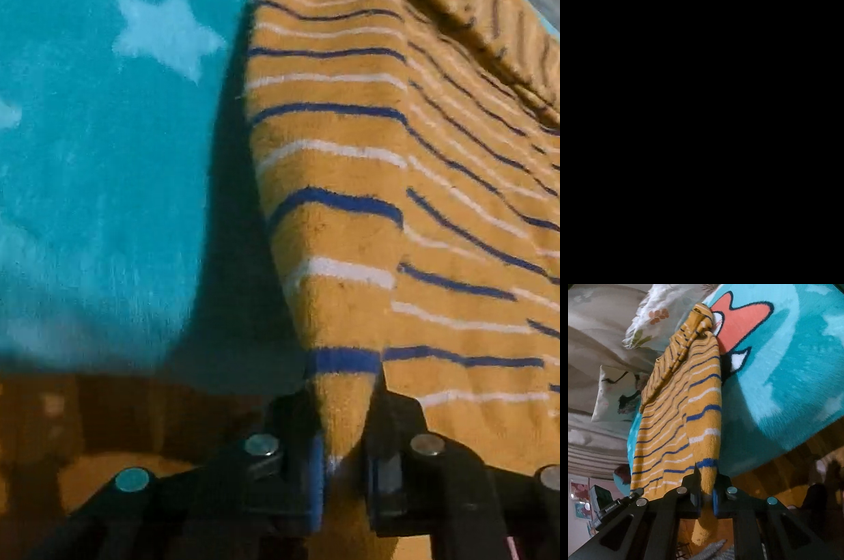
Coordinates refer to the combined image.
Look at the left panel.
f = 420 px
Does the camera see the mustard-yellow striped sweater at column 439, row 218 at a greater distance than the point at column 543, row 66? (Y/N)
N
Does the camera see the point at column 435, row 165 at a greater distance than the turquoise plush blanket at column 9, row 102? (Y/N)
Y
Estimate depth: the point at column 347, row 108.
14.2cm
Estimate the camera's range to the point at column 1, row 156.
12.9cm
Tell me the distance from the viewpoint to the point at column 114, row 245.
14.7cm
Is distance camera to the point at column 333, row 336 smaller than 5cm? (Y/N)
N
